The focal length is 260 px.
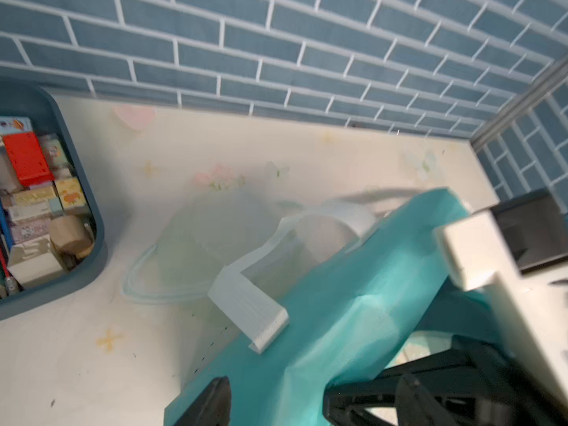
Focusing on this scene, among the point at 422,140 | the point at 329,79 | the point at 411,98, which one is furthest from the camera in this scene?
the point at 422,140

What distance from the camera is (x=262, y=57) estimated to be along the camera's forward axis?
1.469 ft

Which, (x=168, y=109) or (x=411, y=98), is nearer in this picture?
(x=168, y=109)

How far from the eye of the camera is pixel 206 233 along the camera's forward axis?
0.385 meters

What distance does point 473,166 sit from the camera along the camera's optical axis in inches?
26.27

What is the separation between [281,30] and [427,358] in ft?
1.449

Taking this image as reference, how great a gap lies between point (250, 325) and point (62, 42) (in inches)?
17.92

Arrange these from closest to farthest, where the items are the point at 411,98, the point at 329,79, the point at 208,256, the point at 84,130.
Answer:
1. the point at 208,256
2. the point at 84,130
3. the point at 329,79
4. the point at 411,98

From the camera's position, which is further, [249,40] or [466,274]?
[249,40]

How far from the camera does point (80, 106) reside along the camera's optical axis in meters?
0.427

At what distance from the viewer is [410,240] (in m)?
0.168

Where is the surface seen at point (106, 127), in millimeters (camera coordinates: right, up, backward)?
(-252, 115, -422)

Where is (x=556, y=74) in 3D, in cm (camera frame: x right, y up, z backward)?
(60.7, 29.0, -54.2)

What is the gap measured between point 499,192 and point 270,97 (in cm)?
63.8

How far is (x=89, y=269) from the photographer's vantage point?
28.3 cm

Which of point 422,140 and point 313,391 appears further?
point 422,140

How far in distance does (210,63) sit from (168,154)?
15.2 cm

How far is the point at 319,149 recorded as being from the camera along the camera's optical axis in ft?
1.719

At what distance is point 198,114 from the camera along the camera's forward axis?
18.85 inches

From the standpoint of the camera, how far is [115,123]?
0.429 m

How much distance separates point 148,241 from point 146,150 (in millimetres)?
138

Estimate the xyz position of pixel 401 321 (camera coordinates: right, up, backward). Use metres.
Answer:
(0.071, -0.061, -0.149)

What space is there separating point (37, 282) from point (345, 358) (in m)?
0.301
